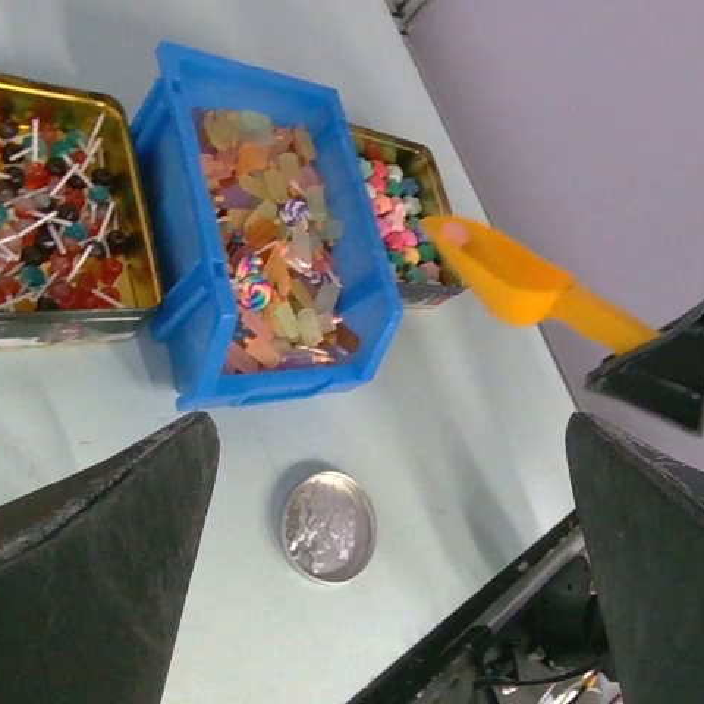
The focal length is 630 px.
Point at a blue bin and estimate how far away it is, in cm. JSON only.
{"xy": [203, 81], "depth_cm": 45.4}
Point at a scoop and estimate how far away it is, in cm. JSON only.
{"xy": [527, 289], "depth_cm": 41.1}
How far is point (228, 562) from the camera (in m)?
0.443
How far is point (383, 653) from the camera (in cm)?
49.6
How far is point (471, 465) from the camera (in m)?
0.635
